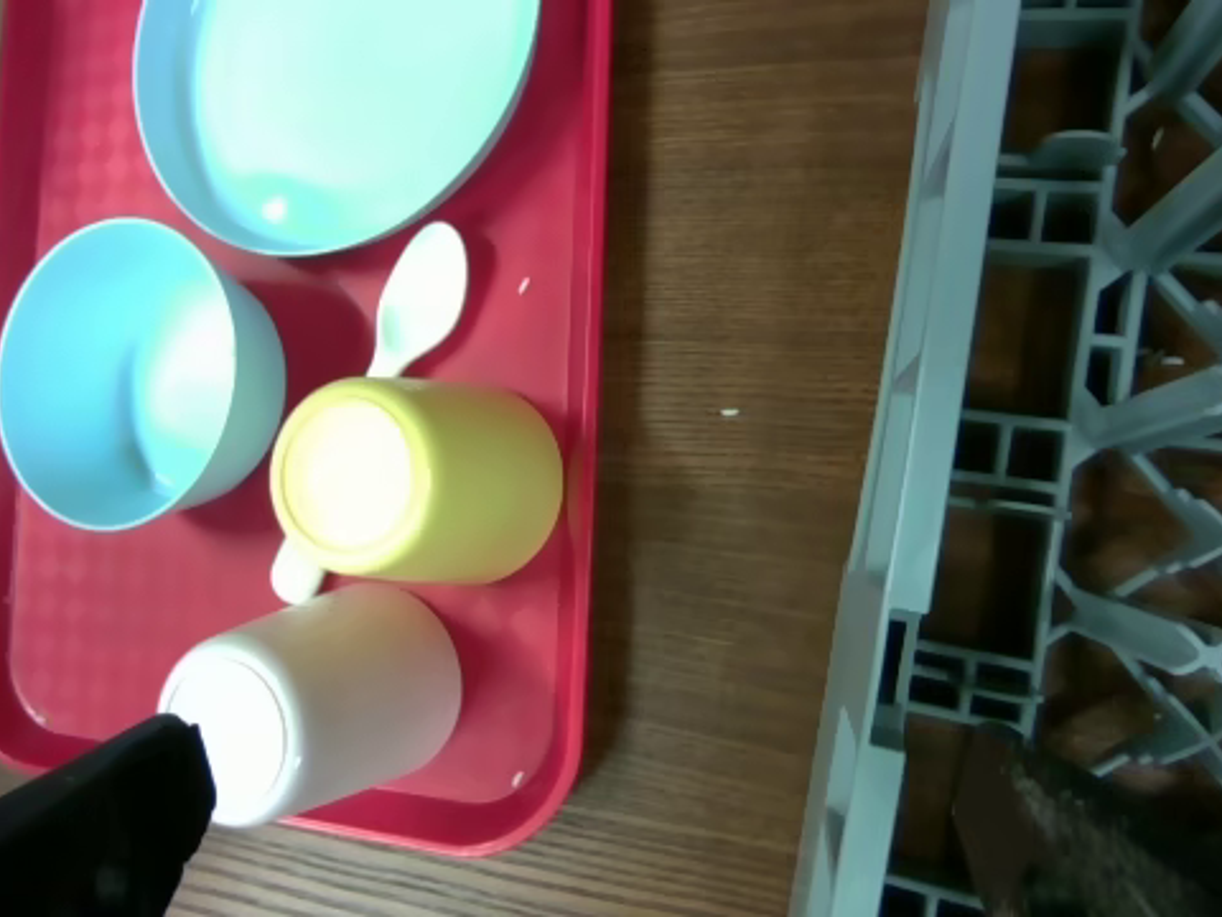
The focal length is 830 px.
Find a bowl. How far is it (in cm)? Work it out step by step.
Position in the image: (138, 360)
Edges: (28, 281), (231, 485)
Apparent size = √((231 - 28)² + (485 - 281)²) = 288 px
Actual size ≈ 11.3 cm
Depth = focal length × actual size / apparent size = 830 × 11.3 / 288 = 32.6 cm
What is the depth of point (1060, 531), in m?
0.234
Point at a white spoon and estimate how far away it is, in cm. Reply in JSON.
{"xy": [426, 289], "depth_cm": 30.7}
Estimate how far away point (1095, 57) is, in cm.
25.0
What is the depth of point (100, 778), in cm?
7.5
